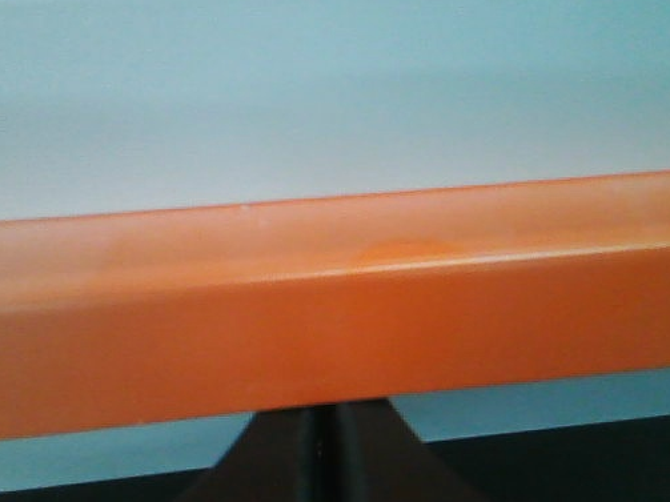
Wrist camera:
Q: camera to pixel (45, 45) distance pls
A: 8.9 cm
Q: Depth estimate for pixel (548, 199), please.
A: 10.6 cm
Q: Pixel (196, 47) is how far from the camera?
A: 9.2 cm
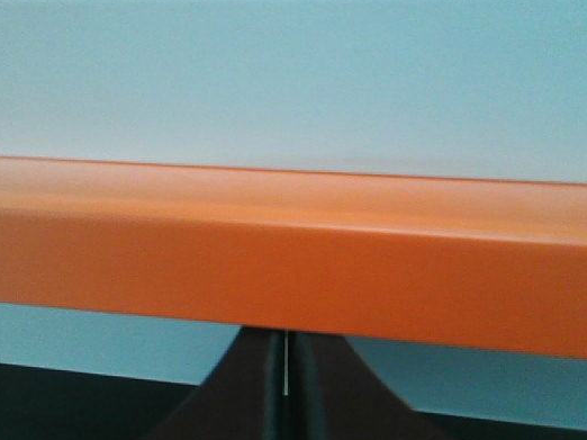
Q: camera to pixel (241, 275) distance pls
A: 10.1 cm
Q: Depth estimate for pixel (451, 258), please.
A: 9.3 cm
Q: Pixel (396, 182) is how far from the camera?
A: 11.3 cm
